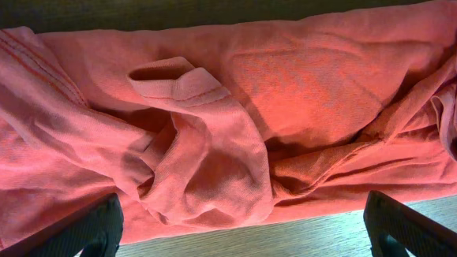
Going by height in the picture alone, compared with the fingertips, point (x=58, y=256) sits lower.
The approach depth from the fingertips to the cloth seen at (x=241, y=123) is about 51 mm.
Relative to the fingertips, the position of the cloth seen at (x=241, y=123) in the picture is higher.
